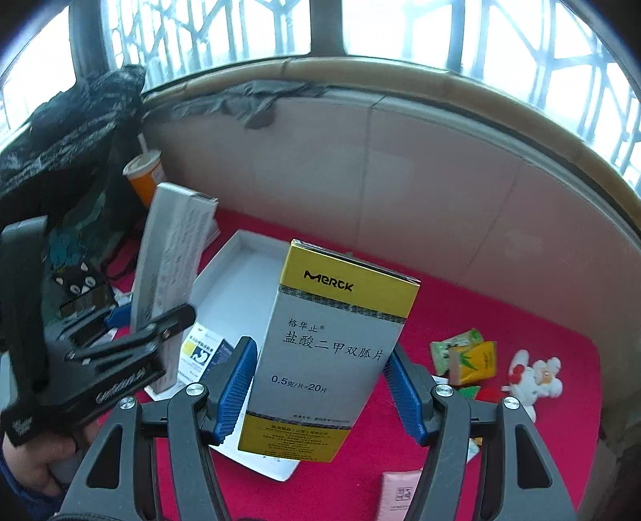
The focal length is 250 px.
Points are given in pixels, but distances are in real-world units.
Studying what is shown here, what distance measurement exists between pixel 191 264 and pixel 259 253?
0.868 feet

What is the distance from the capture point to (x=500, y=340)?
1.033 feet

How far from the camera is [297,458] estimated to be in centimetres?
11.3

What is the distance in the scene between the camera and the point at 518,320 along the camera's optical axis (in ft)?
1.083

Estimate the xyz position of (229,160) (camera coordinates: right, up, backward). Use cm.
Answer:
(-15.9, 21.1, -39.7)

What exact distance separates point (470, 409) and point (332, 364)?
59mm

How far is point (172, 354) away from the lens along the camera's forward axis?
0.176 metres

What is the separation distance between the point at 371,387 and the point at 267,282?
1.024 feet

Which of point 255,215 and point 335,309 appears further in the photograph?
point 255,215

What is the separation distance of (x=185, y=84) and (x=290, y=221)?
355 mm

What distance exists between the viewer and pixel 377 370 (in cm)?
10.3

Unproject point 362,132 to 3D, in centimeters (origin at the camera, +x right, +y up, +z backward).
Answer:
(5.8, 18.2, -27.1)

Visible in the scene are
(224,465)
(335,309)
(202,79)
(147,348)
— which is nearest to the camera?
(335,309)

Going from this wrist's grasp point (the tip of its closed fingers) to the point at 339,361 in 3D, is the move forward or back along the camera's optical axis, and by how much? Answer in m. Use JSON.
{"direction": "back", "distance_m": 0.030}

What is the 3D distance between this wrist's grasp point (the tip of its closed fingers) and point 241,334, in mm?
247

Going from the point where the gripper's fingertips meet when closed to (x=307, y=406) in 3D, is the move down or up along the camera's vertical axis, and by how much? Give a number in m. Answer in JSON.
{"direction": "down", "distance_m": 0.024}

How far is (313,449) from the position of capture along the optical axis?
11.3 cm

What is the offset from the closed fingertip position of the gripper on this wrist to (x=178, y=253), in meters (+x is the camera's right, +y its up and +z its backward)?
(-0.098, 0.053, -0.024)

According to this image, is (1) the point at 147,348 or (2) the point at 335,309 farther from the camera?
(1) the point at 147,348

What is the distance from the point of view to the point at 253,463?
233 millimetres

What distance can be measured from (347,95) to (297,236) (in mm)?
267

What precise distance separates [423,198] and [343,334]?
11.01 inches

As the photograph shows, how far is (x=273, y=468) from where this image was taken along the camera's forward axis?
234mm

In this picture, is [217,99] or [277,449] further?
[217,99]

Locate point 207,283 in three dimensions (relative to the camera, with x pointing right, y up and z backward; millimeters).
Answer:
(-180, -12, -378)

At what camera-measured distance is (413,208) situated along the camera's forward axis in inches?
12.76

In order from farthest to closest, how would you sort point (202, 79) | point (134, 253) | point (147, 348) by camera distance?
point (134, 253)
point (202, 79)
point (147, 348)
